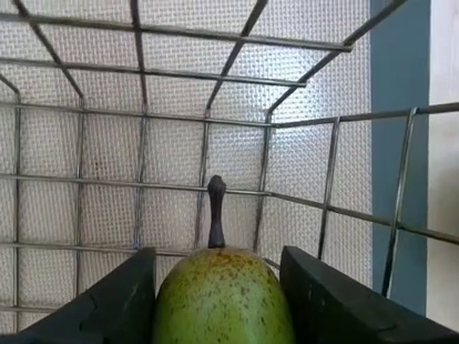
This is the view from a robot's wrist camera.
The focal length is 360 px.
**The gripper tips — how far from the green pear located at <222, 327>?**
Around 3.1 centimetres.

